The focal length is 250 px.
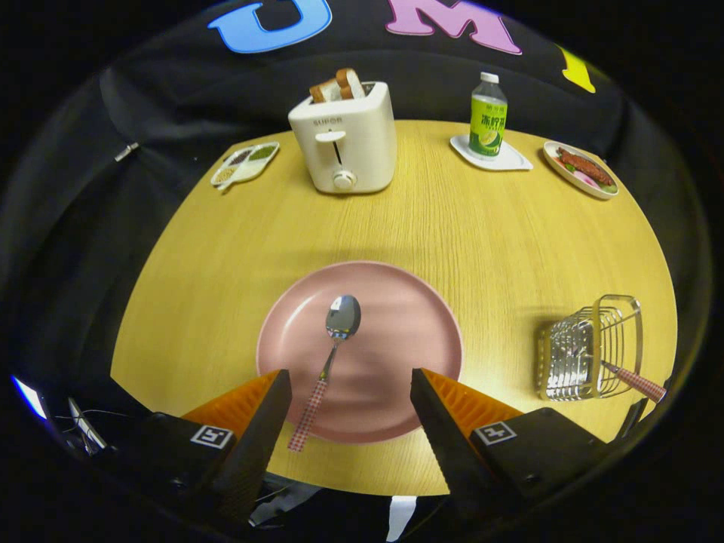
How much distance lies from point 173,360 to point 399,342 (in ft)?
0.989

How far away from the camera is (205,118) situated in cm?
51.8

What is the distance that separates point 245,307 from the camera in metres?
0.276

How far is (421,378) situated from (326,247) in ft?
0.735

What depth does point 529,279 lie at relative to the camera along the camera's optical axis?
0.243 metres

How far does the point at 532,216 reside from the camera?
0.291m

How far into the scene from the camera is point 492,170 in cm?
35.4

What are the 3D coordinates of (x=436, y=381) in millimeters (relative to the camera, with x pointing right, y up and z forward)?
(43, -71, 123)

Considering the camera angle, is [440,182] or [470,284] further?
[440,182]

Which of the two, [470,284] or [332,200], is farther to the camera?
[332,200]

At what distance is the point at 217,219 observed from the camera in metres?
0.387

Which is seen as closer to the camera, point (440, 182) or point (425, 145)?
point (440, 182)

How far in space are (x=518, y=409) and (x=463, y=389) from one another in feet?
0.465

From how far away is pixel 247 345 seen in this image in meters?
0.248

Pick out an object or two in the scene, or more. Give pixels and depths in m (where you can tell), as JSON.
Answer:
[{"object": "wire holder", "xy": [591, 347]}, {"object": "plate", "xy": [414, 332], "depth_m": 0.228}]

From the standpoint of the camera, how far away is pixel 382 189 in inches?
14.08

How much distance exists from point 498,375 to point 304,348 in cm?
19.7

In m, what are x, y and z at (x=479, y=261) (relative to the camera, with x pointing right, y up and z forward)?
(0.138, 0.015, 0.268)
